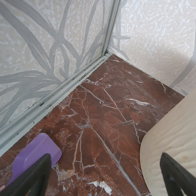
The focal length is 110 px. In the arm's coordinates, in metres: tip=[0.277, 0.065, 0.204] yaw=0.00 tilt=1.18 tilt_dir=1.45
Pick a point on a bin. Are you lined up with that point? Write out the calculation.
Bin: pixel (187, 136)
Spot straight below the gripper: (80, 180)
Offset right in the picture ≈ 0.140 m
Offset up in the picture ≈ 0.043 m
Picture right, in the arm's axes = (cos(yaw), sin(yaw)) = (cos(0.00), sin(0.00)) = (1.000, 0.000)
Picture up, in the arm's axes = (-sin(yaw), cos(yaw)) = (0.000, 1.000)
Move = offset right × picture right + offset up × picture up = 0.140 × (1.000, 0.000) + 0.043 × (0.000, 1.000) = (0.140, 0.043) m
New position = tip + move = (0.277, 0.065) + (0.140, 0.043) = (0.417, 0.108) m
Distance to move = √(0.140² + 0.043²) = 0.146 m
Lined up (within 0.02 m)? 0.146 ≥ 0.02, so no
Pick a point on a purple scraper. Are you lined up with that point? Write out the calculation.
Purple scraper: pixel (37, 149)
Spot straight below the gripper: (80, 180)
Offset right in the picture ≈ -0.100 m
Offset up in the picture ≈ 0.047 m
Picture right, in the arm's axes = (cos(yaw), sin(yaw)) = (cos(0.00), sin(0.00)) = (1.000, 0.000)
Picture up, in the arm's axes = (-sin(yaw), cos(yaw)) = (0.000, 1.000)
Move = offset right × picture right + offset up × picture up = -0.100 × (1.000, 0.000) + 0.047 × (0.000, 1.000) = (-0.100, 0.047) m
New position = tip + move = (0.277, 0.065) + (-0.100, 0.047) = (0.177, 0.112) m
Distance to move = √((-0.100)² + 0.047²) = 0.110 m
Lined up (within 0.02 m)? 0.110 ≥ 0.02, so no
